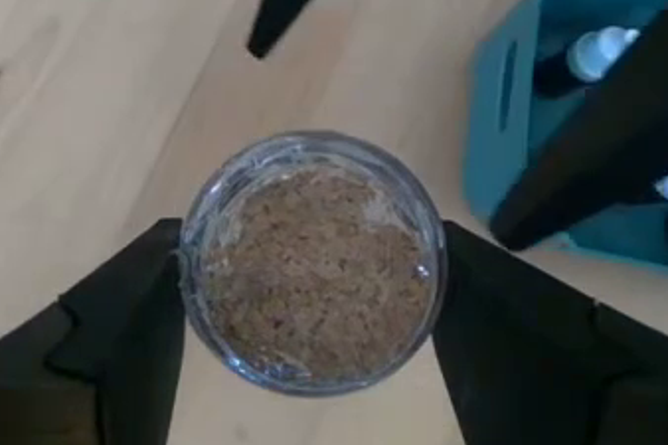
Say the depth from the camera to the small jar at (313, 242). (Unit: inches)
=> 3.4in
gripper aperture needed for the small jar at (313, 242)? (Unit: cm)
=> 3.6cm
